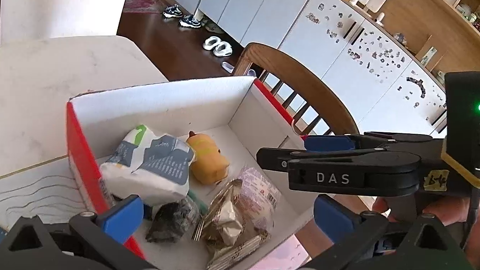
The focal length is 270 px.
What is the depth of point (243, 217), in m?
0.290
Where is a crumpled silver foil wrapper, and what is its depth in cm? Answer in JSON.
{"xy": [228, 220], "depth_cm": 27.4}
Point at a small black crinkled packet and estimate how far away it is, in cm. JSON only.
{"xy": [169, 222], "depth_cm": 26.4}
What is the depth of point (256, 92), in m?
0.404
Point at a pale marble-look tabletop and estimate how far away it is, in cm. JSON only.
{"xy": [18, 81], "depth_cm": 31.8}
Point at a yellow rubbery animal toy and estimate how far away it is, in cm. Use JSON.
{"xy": [207, 160], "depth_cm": 32.5}
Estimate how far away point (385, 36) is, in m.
1.406
